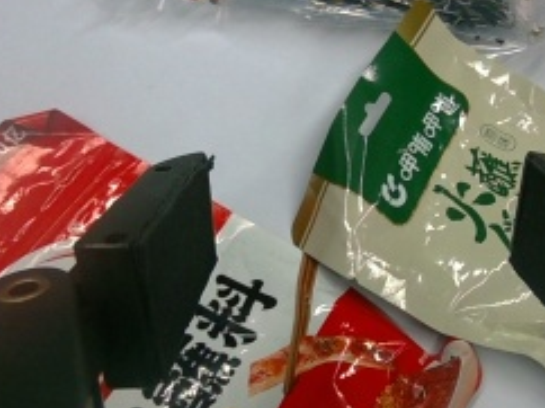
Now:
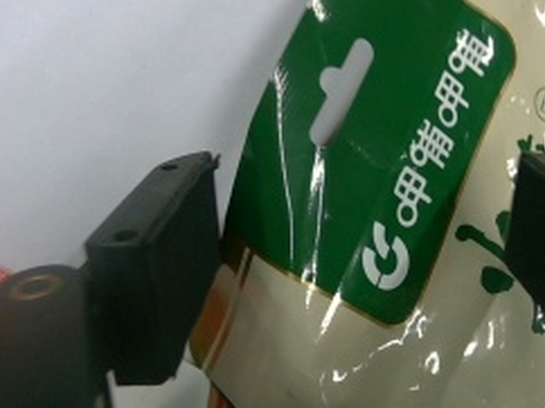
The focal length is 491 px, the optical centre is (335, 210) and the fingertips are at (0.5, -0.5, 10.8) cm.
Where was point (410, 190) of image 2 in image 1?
[408, 163]
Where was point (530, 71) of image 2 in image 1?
[478, 115]
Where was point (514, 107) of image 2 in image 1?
[468, 132]
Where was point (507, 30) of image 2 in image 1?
[464, 95]
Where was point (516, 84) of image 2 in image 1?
[470, 121]
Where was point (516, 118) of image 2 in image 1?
[470, 137]
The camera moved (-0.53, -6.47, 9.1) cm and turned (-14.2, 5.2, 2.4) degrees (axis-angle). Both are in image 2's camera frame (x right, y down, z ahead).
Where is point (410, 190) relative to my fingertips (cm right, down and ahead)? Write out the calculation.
Same point in image 1: (408, 163)
Lens distortion: small
Corrected for the turn = (408, 163) rotated by (14.2, -5.2, -2.4) degrees = (361, 33)
Shift in y = 33 - 190 = -157 px
Pixels from centre = 33 - 210 = -177 px
Depth = (focal length * move down - pixels from centre * move ahead) / shift = (491 * (-6.47) - (-177) * 9.1) / (-157) = (-3176.77 - (-1610.7)) / (-157) = -1566.07 / (-157) = 10.0 cm
Right of the camera = (x - centre x) * depth / focal length = (410 - 335) * 10.0 / 491 = 1.5 cm
Down from the camera = (y - centre y) * depth / focal length = (190 - 210) * 10.0 / 491 = -0.4 cm
Offset = (right, down, depth) - fingertips = (1.5, -0.4, 10.0) - (0.5, -0.5, 10.8) = (1.0, 0.1, -0.8) cm
Between the fingers? yes
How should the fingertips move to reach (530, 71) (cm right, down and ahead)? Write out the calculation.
Same point in image 1: (478, 115)
Lens distortion: small
Corrected for the turn = (478, 115) rotated by (14.2, -5.2, -2.4) degrees = (434, -22)
Shift in x = 434 - 530 = -96 px
Pixels from centre = 434 - 335 = 99 px
Depth = (focal length * move right - pixels from centre * move ahead) / shift = (491 * (-0.53) - 99 * 9.1) / (-96) = (-260.23 - 900.9) / (-96) = -1161.13 / (-96) = 12.1 cm
Right of the camera = (x - centre x) * depth / focal length = (530 - 335) * 12.1 / 491 = 4.8 cm
Down from the camera = (y - centre y) * depth / focal length = (71 - 210) * 12.1 / 491 = -3.4 cm
Offset = (right, down, depth) - fingertips = (4.8, -3.4, 12.1) - (0.5, -0.5, 10.8) = (4.3, -2.9, 1.3) cm
Between the fingers? no
